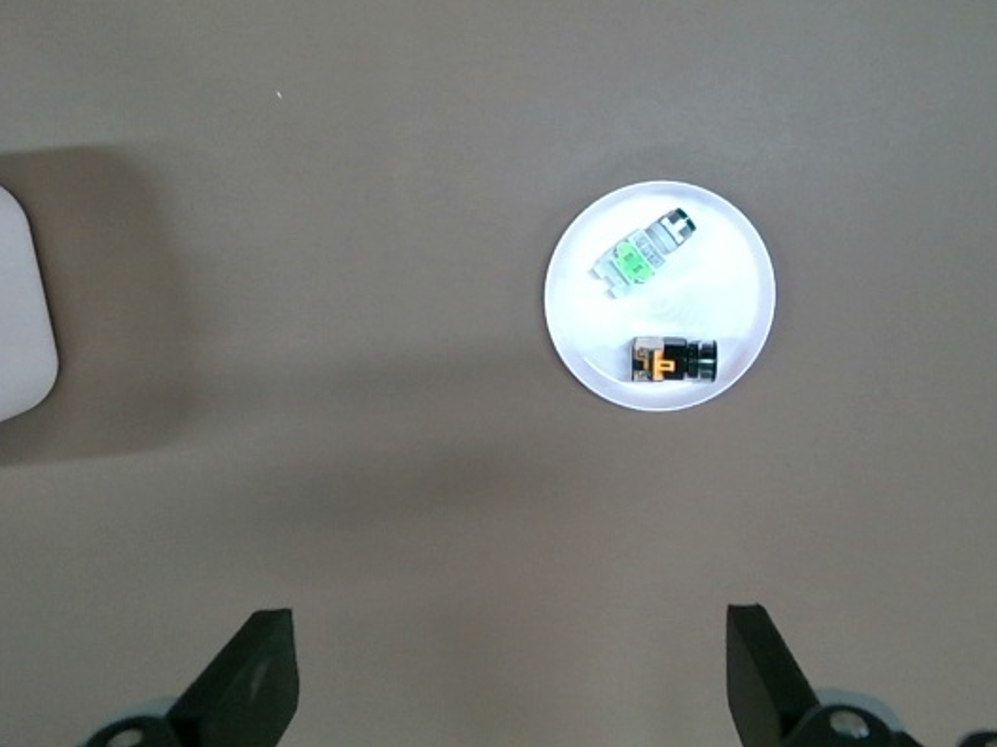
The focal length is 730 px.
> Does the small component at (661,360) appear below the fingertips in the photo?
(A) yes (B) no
(B)
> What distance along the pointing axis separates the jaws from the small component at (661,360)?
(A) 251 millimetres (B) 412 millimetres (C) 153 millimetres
(B)
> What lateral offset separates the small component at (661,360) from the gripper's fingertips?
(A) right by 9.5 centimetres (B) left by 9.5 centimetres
(A)
